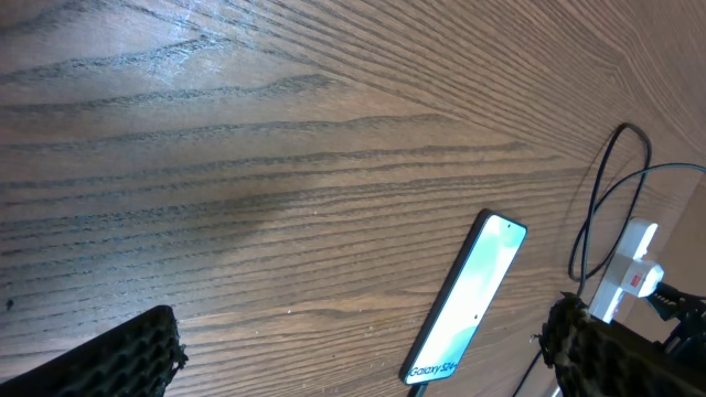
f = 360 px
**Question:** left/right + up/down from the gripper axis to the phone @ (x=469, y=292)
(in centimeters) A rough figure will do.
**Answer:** 9 cm right and 12 cm down

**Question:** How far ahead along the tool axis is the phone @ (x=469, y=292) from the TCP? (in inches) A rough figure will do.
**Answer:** approximately 6 in

